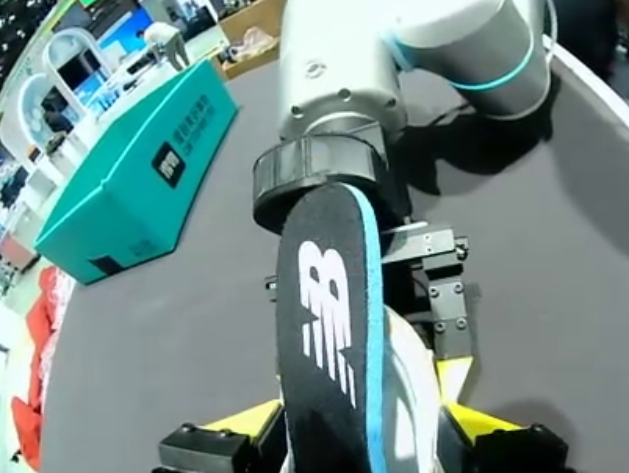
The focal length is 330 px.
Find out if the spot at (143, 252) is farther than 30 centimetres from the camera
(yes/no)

yes

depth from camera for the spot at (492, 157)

30.3 centimetres

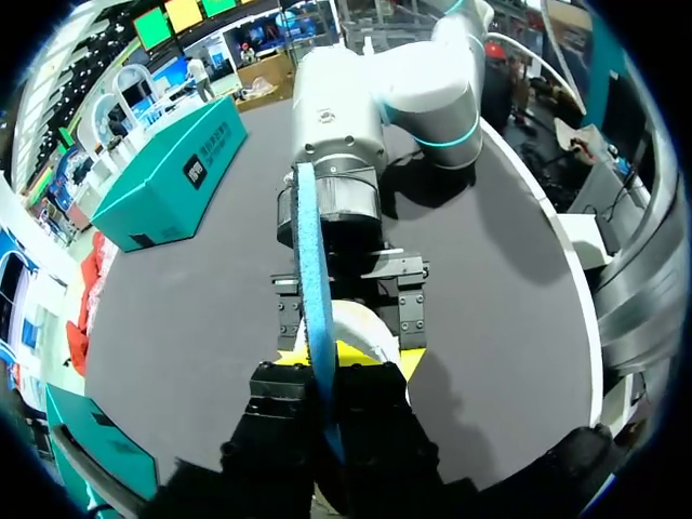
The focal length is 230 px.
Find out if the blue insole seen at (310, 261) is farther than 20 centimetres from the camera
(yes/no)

no

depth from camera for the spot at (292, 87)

241.1 centimetres

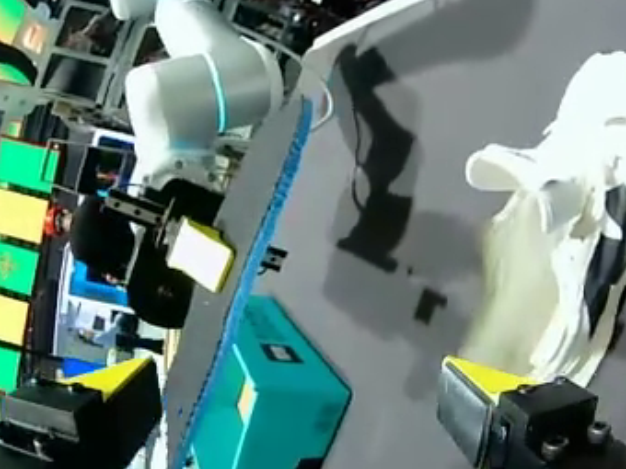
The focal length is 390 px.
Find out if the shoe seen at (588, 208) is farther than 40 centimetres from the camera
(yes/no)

no

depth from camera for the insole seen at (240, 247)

16.5 centimetres

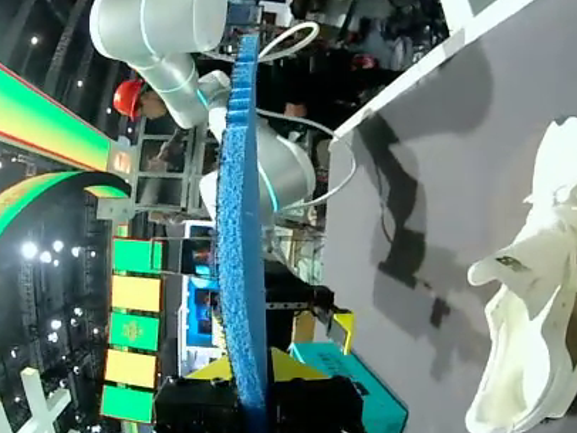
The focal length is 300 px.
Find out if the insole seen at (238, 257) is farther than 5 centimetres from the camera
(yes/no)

yes

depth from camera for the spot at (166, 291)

655.0 centimetres

